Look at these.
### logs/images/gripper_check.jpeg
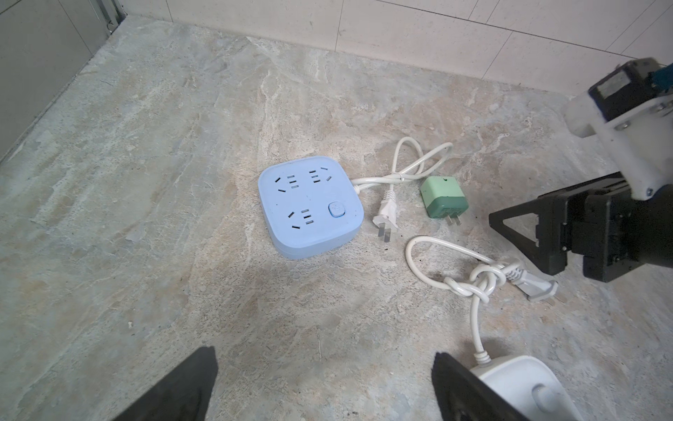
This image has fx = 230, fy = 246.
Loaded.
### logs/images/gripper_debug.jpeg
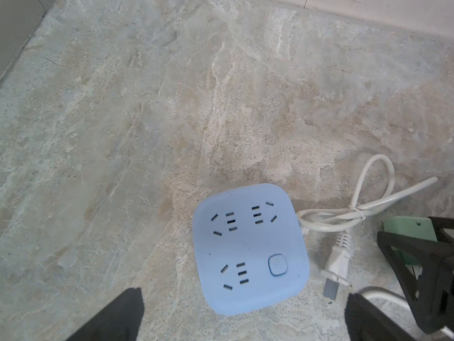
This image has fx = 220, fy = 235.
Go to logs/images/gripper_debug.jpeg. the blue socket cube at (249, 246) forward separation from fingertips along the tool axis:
8.6 centimeters.
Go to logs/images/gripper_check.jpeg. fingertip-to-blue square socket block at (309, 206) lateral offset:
Left by 1.4 centimeters.
